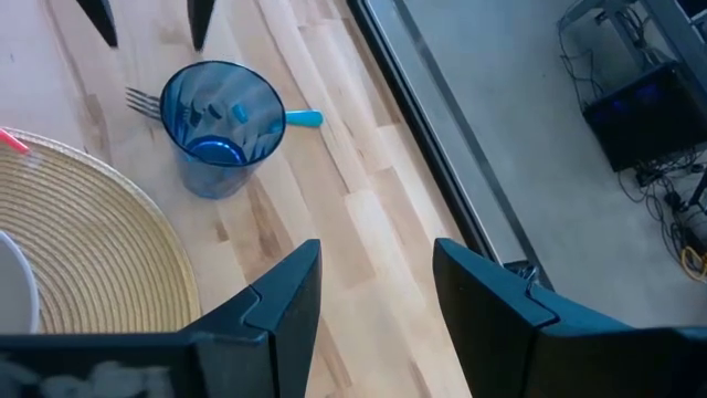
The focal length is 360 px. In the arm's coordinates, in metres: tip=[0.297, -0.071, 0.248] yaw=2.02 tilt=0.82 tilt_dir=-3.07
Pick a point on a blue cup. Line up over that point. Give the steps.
Blue cup: at (222, 110)
Spot straight below the gripper: (260, 314)
Gap right in the picture ~ -0.059 m
Gap up in the picture ~ 0.167 m
Picture right, in the arm's axes = (cos(yaw), sin(yaw)) = (cos(2.02), sin(2.02)) = (-0.434, 0.901)
Picture up, in the arm's axes = (-sin(yaw), cos(yaw)) = (-0.901, -0.434)
Move = gap right * picture right + gap up * picture up = -0.059 * (-0.434, 0.901) + 0.167 * (-0.901, -0.434) = (-0.125, -0.126) m
Goal = tip + move = (0.297, -0.071) + (-0.125, -0.126) = (0.172, -0.197) m
Distance to move = sqrt((-0.125)**2 + (-0.126)**2) = 0.177 m
Lined up already (within 0.02 m)? 0.177 >= 0.02, so no
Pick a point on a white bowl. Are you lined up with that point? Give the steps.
White bowl: at (18, 285)
Spot straight below the gripper: (260, 314)
Gap right in the picture ~ -0.164 m
Gap up in the picture ~ 0.008 m
Picture right, in the arm's axes = (cos(yaw), sin(yaw)) = (cos(2.02), sin(2.02)) = (-0.434, 0.901)
Picture up, in the arm's axes = (-sin(yaw), cos(yaw)) = (-0.901, -0.434)
Move = gap right * picture right + gap up * picture up = -0.164 * (-0.434, 0.901) + 0.008 * (-0.901, -0.434) = (0.064, -0.151) m
Goal = tip + move = (0.297, -0.071) + (0.064, -0.151) = (0.361, -0.222) m
Distance to move = sqrt(0.064**2 + (-0.151)**2) = 0.164 m
Lined up (within 0.02 m)? 0.164 >= 0.02, so no
